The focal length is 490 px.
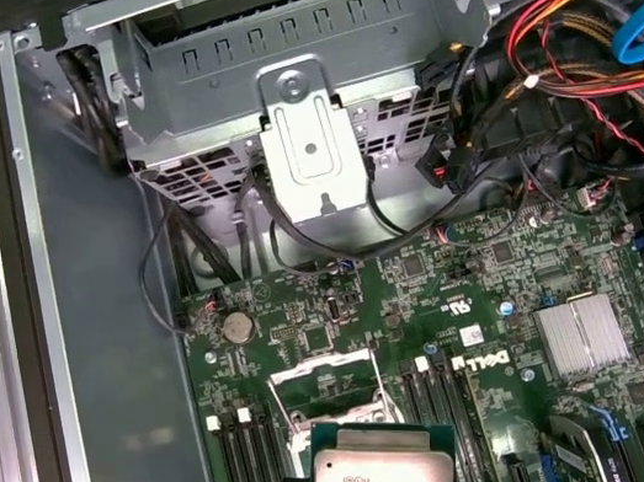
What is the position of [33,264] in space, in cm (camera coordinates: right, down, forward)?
(-11.0, 0.9, 18.3)

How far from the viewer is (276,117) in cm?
25.5

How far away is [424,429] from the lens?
5.27 inches

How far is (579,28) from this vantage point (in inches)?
9.79

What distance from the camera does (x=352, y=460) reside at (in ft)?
0.42

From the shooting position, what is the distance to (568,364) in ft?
1.00

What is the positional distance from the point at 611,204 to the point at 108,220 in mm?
311

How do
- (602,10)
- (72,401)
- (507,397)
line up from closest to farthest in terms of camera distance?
1. (72,401)
2. (602,10)
3. (507,397)

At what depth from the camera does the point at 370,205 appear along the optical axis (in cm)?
34.1

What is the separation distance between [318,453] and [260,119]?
0.18m

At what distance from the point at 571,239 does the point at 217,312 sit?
9.45 inches

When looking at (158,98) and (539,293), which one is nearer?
(158,98)

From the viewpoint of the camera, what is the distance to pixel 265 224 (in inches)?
13.55

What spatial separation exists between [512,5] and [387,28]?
0.203 ft

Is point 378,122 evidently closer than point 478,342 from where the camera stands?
Yes

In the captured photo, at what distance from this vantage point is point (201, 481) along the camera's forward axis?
301 millimetres

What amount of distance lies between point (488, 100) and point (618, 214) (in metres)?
0.14

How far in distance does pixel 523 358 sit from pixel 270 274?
174mm

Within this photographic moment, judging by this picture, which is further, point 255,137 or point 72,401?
point 255,137

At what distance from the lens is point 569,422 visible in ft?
0.88

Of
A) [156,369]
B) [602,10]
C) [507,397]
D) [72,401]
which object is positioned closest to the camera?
[72,401]

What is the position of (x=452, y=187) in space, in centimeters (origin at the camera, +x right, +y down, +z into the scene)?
(6.6, -2.7, 24.9)

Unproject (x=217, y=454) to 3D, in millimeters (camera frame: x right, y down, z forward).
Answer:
(-68, 139, 311)
